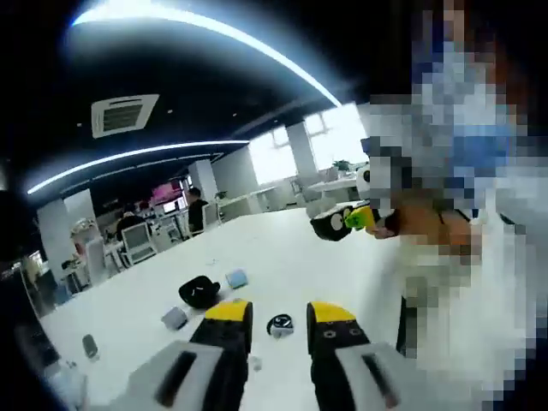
The blue case @ (235, 279) and the table @ (282, 265) sit about 13 centimetres from each other.
The spot at (210, 265) and the spot at (217, 90) sit about 290 centimetres from each other.
The greyish-lavender case @ (173, 318) and the spot at (157, 132) sit about 374 centimetres from each other.
The spot at (245, 244) and the spot at (306, 165) sit about 473 centimetres from each other.
The spot at (234, 265) and the spot at (406, 278) sit about 48 centimetres from each other.
